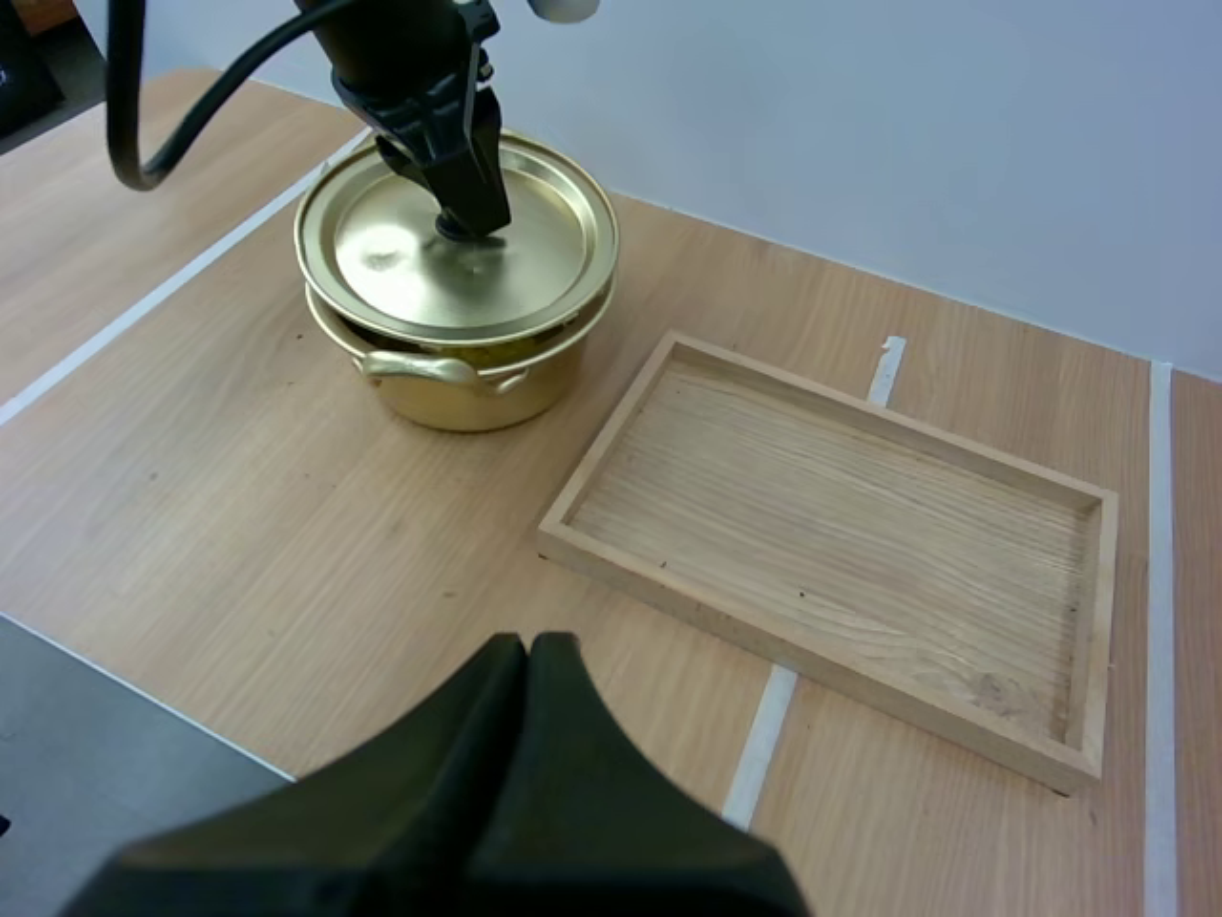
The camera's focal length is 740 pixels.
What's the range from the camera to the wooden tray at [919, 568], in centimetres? 37.1 centimetres
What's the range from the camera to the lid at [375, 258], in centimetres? 37.2 centimetres
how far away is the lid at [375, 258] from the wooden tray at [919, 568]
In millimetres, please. 315 millimetres
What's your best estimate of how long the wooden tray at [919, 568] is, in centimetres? 25.9 centimetres
